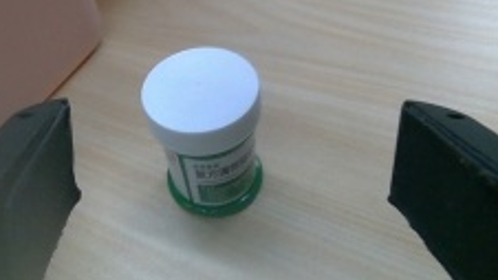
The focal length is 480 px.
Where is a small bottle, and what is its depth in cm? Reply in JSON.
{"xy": [199, 95], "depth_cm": 16.0}
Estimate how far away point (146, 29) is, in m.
0.28
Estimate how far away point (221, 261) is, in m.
0.18
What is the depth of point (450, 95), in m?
0.21
